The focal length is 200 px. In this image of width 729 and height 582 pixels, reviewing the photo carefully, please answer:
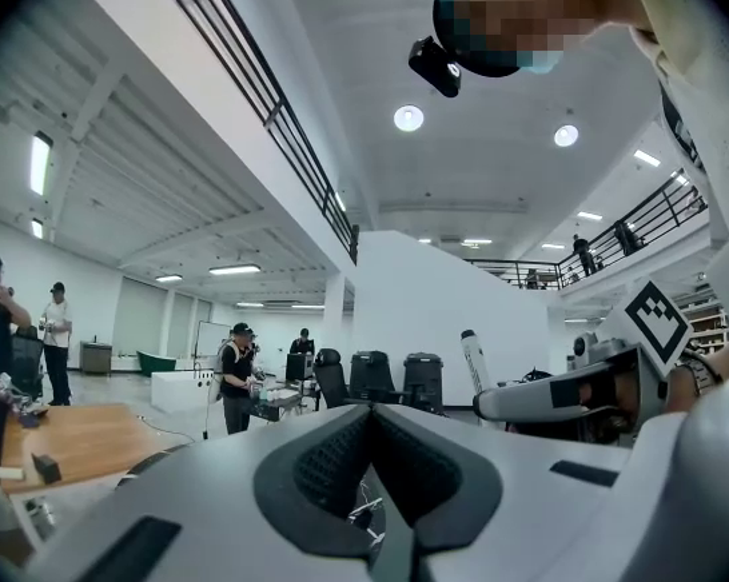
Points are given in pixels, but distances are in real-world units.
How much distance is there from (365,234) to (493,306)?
10.434ft

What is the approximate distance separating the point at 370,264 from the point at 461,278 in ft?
6.261

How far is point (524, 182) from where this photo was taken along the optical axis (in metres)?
3.982

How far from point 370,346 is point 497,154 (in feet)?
16.289

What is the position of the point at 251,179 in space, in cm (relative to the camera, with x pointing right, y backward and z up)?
(-91.1, -143.0, 91.8)

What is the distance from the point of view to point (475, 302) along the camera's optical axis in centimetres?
365.4

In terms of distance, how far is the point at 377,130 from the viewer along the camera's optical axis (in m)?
3.493

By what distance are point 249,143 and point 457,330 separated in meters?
3.984

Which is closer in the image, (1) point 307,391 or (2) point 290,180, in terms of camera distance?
(2) point 290,180

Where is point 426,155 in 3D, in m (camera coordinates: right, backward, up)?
(1.339, -3.944, 3.022)

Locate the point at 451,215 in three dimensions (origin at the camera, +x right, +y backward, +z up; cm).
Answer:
(264.8, -573.0, 234.8)

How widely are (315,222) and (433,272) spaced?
2.551 m

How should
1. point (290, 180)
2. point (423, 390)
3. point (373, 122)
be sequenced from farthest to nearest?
point (373, 122), point (423, 390), point (290, 180)

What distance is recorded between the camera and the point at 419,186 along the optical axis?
4812 millimetres

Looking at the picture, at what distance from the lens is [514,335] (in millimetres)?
3374

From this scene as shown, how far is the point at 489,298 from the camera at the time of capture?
363.4cm

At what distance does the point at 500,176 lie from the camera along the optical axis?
13.285 ft

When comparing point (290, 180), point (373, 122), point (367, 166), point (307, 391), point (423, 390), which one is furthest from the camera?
point (367, 166)

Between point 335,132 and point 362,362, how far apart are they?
418.9 cm

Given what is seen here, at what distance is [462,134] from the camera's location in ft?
10.801

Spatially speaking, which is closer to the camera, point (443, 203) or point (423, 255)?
point (423, 255)

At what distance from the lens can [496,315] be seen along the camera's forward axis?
3528 millimetres

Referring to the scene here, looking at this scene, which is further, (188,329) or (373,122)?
(188,329)
